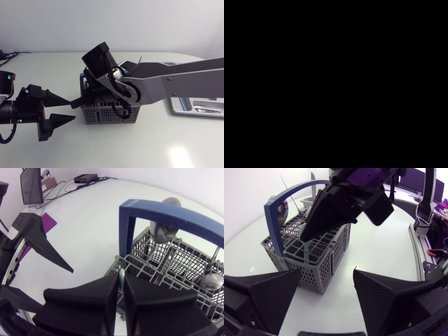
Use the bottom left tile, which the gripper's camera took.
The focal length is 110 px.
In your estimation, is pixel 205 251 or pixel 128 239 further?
pixel 205 251

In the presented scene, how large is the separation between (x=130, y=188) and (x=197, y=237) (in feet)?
1.535

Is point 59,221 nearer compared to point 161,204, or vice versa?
point 161,204

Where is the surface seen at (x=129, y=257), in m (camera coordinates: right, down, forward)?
(0.025, 0.007, 0.145)

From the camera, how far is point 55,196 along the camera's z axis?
28.72 inches

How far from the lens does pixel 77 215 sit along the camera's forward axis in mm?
457

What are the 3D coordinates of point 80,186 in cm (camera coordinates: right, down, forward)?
(-26.1, -50.6, 69.8)

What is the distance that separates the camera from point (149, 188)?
1.715 feet

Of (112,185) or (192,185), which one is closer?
(192,185)

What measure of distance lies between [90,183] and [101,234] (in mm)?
615

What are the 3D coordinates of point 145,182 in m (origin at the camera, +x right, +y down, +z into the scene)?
(0.211, -0.457, 0.566)

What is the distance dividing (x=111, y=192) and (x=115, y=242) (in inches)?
14.89

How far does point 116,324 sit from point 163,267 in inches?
6.56

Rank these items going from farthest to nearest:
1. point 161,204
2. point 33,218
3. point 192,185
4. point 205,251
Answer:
point 192,185, point 205,251, point 33,218, point 161,204

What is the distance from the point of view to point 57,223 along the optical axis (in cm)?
45.7

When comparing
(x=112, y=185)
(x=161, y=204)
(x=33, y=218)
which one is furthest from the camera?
(x=112, y=185)

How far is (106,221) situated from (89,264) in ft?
0.603

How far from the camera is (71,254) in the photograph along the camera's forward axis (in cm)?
32.9

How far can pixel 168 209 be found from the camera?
5.9cm

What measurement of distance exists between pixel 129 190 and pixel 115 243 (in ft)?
1.320

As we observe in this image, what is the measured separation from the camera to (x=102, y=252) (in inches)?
12.38

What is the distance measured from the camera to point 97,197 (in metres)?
0.533

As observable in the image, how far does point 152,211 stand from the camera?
6.4cm
